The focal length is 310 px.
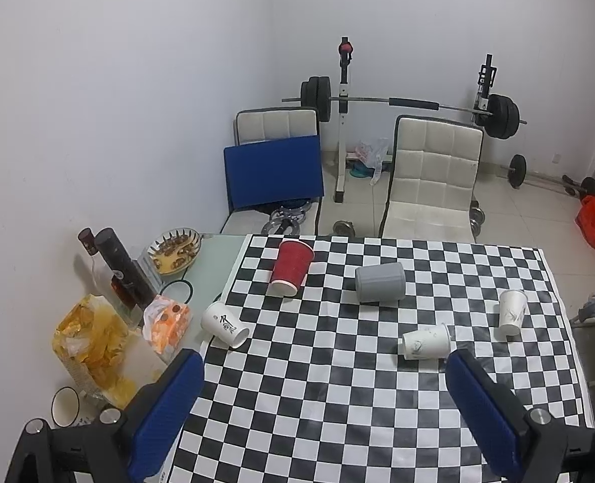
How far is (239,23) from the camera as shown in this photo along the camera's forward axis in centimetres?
128.1

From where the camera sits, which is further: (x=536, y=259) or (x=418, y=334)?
(x=536, y=259)

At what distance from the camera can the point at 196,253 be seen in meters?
0.822

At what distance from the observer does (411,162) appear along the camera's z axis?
1305 millimetres

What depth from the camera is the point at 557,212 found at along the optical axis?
6.327 feet

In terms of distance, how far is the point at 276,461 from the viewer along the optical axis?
0.451 m

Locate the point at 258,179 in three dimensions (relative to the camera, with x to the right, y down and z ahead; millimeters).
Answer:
(-184, -291, 1432)

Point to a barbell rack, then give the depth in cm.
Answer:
[402,102], 184.0 cm

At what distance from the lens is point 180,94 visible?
93.8 cm

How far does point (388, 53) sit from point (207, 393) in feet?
7.495

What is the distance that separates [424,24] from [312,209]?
1.627 metres

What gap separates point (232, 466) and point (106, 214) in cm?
64.1

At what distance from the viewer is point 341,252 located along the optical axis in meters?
0.812

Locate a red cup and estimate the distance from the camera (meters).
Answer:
(291,267), 0.703 meters

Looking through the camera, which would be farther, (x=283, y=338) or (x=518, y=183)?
(x=518, y=183)

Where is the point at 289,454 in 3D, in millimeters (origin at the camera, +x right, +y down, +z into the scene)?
(-21, 378, 459)

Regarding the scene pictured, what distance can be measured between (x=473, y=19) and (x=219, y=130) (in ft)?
6.414

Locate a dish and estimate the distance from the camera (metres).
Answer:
(174,251), 0.859 metres

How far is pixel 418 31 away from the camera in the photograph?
5.604 feet

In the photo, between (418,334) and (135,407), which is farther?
(418,334)

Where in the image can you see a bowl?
(66, 406)

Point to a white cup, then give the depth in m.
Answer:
(224, 324), 0.612 m

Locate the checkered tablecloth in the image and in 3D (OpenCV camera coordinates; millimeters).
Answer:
(346,424), at (86, 335, 491)
